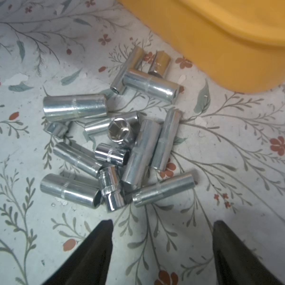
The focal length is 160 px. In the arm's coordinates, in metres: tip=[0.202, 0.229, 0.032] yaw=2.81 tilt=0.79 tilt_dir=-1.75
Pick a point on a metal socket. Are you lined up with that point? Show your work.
Metal socket: pixel (113, 147)
Going straight down, the gripper lands at: (167, 223)
Offset right in the image ~ -0.044 m
Offset up in the image ~ 0.053 m
Image right, in the arm's axes = (cos(yaw), sin(yaw)) = (cos(2.81), sin(2.81)) = (-0.946, 0.326)
Image up, in the arm's axes = (-sin(yaw), cos(yaw)) = (-0.326, -0.946)
Move = offset right * image right + offset up * image up = -0.044 * (-0.946, 0.326) + 0.053 * (-0.326, -0.946) = (0.024, -0.064) m
Target = tip + move = (0.202, 0.229) + (0.024, -0.064) = (0.226, 0.165) m
Length of the move = sqrt(0.024**2 + (-0.064)**2) = 0.068 m
Lined up (within 0.02 m)? 0.068 >= 0.02, so no
